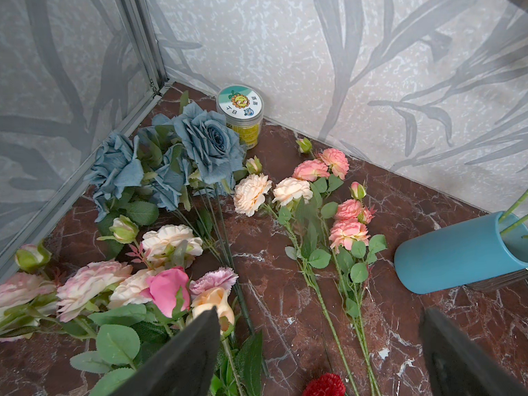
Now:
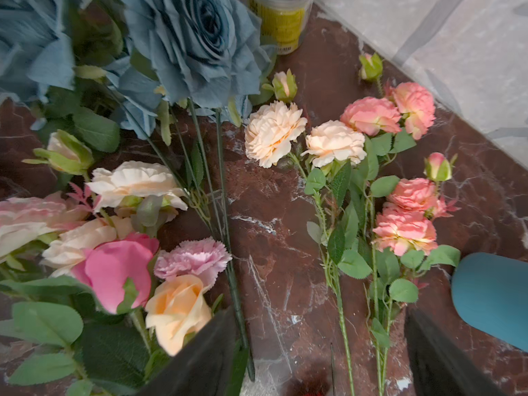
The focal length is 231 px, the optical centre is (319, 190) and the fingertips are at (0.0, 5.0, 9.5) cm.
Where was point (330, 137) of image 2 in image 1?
[287, 186]
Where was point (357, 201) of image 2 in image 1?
[314, 222]
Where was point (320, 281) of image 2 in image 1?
[303, 287]
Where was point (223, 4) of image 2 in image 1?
[222, 130]
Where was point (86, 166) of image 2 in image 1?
[135, 236]
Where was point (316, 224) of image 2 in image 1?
[291, 247]
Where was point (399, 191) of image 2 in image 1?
[339, 210]
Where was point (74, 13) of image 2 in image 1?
[138, 149]
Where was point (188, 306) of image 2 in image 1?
[218, 300]
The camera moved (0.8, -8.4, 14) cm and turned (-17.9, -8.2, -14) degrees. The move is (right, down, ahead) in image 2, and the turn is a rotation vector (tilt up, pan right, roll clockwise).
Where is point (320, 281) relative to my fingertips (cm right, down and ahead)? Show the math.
Same point in image 1: (303, 287)
Lens distortion: small
With the camera's turn undone = (303, 287) rotated by (17.9, 8.2, 14) degrees = (323, 208)
Disparity in y = 208 - 281 = -73 px
Pixels from centre = 208 - 190 = 18 px
Depth = (focal length × move down - pixels from centre × move ahead) / disparity = (231 × (-8.4) - 18 × 14) / (-73) = (-1940.4 - 252) / (-73) = -2192.4 / (-73) = 30.0 cm
Right of the camera ≈ 0.2 cm
Down from the camera ≈ 11.1 cm
Offset = (right, down, depth) - fingertips = (0.2, 11.1, 30.0) - (0.0, 5.0, 9.5) = (0.2, 6.1, 20.5) cm
Between the fingers? no
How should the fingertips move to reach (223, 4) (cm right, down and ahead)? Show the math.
Same point in image 1: (222, 130)
Lens distortion: small
With the camera's turn undone = (222, 130) rotated by (17.9, 8.2, 14) degrees = (275, 27)
Disparity in x = 275 - 223 = 52 px
Pixels from centre = 275 - 319 = -44 px
Depth = (focal length × move right - pixels from centre × move ahead) / disparity = (231 × 0.8 - (-44) × 14) / 52 = (184.8 - (-616)) / 52 = 800.8 / 52 = 15.4 cm
Right of the camera ≈ -6.4 cm
Down from the camera ≈ -11.7 cm
Offset = (right, down, depth) - fingertips = (-6.4, -11.7, 15.4) - (0.0, 5.0, 9.5) = (-6.4, -16.7, 5.9) cm
Between the fingers? no
